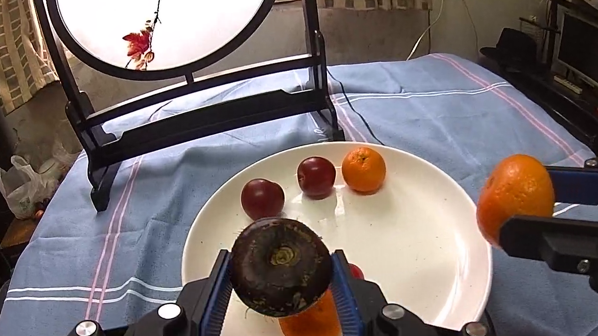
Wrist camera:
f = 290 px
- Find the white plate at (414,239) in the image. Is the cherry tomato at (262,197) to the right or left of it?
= left
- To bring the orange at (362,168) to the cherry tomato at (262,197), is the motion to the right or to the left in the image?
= left
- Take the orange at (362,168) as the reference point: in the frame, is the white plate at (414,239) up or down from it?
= down
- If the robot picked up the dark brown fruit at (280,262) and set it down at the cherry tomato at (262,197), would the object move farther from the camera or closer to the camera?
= farther
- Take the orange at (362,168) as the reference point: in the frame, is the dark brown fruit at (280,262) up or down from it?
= down
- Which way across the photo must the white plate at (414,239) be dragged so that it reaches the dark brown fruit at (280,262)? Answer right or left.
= left
